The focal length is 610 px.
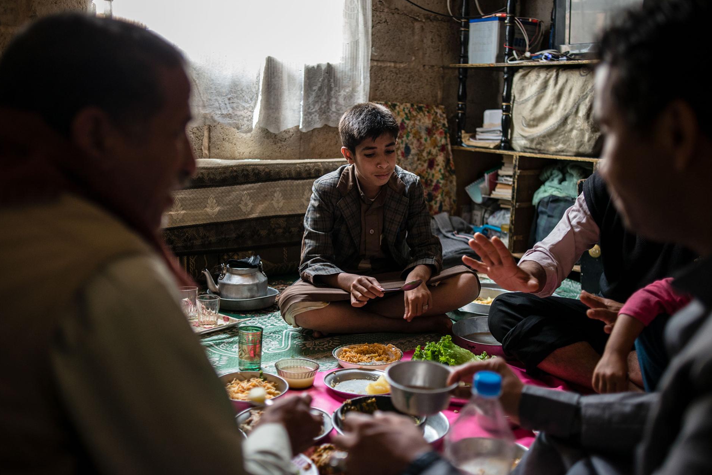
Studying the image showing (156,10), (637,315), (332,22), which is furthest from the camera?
(332,22)

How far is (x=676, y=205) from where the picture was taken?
91 cm

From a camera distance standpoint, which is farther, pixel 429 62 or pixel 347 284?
pixel 429 62

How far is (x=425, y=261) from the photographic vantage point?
320cm

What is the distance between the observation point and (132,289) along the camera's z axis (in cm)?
75

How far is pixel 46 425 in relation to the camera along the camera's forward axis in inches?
30.2

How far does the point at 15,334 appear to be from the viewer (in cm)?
74

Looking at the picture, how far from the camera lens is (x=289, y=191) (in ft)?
14.4

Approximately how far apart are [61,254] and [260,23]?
4044 mm

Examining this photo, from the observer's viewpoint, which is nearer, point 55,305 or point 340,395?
point 55,305

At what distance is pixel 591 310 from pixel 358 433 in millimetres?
1174

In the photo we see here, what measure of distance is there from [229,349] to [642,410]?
2.05m

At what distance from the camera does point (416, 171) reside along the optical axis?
533 cm

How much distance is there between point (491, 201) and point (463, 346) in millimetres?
3012

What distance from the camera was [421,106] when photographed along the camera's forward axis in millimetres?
5410

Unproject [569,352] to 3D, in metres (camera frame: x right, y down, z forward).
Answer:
(0.81, 0.44, 2.33)

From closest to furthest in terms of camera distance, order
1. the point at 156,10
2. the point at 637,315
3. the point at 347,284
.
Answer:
the point at 637,315
the point at 347,284
the point at 156,10

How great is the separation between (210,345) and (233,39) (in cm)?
241

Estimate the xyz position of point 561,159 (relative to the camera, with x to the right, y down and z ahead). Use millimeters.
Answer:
(1657, -628, 4938)

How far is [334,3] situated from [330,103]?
2.54ft

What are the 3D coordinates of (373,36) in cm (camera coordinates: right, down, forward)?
(15, -167, 507)

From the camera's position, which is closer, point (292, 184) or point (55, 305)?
point (55, 305)

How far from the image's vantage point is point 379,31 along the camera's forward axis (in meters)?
5.10
